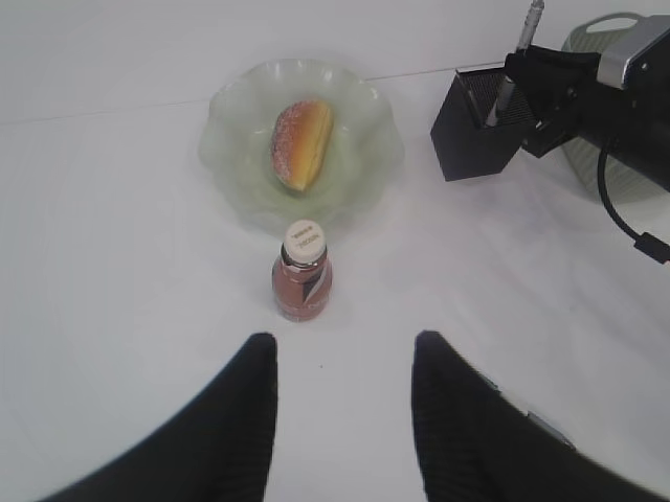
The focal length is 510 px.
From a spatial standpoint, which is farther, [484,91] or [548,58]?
[484,91]

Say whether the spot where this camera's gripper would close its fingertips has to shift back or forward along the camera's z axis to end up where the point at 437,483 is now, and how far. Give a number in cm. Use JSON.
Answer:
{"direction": "back", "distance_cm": 2.2}

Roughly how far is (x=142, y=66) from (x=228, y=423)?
0.652 m

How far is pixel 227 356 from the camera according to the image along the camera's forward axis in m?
0.514

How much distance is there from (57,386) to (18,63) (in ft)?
1.312

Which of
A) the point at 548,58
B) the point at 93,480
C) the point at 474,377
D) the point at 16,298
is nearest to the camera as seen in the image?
the point at 93,480

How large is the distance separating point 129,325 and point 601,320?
49.3 centimetres

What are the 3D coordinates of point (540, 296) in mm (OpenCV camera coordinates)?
(222, 68, 563)

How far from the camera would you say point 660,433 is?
516mm

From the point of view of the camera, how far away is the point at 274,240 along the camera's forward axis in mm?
566

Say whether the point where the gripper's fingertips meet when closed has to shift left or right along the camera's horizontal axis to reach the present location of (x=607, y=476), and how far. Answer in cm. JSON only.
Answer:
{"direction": "right", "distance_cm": 3.3}

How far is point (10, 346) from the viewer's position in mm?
502

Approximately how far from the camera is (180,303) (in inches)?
20.91

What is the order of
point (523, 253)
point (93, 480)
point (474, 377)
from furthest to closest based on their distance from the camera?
point (523, 253), point (474, 377), point (93, 480)

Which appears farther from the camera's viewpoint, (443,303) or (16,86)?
(16,86)

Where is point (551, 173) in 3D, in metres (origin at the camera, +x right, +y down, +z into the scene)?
(0.261, -0.074, 0.629)

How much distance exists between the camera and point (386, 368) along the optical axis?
1.707 feet

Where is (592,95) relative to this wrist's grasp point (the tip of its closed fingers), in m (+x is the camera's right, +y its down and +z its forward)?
(0.193, -0.137, 0.276)

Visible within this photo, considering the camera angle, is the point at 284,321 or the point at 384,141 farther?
the point at 384,141

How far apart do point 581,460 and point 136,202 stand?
0.565m

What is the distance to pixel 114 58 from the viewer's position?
647 mm

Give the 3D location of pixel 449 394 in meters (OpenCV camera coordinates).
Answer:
(0.020, 0.028, 0.089)

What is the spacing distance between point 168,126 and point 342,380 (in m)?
0.357

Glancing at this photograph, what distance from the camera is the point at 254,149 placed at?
60.2 centimetres

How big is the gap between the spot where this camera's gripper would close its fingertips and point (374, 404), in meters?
0.410

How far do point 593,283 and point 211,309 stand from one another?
415 millimetres

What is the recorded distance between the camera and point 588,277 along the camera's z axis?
0.577 m
